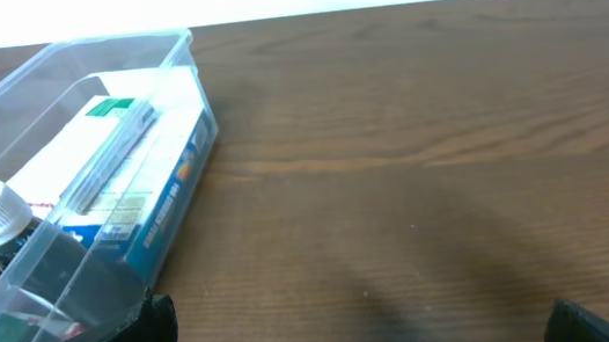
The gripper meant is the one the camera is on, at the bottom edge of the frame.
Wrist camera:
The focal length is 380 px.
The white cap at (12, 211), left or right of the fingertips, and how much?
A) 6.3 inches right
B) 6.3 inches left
B) 6.3 inches left
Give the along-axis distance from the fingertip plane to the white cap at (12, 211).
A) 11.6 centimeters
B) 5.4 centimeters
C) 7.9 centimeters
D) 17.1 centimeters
C) 7.9 centimeters
